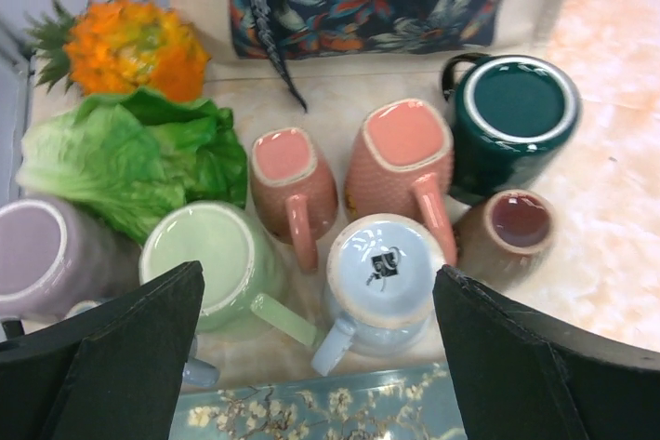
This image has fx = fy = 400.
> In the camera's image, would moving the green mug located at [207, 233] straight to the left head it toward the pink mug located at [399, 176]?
no
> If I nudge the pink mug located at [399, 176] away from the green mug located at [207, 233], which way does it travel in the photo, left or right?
right
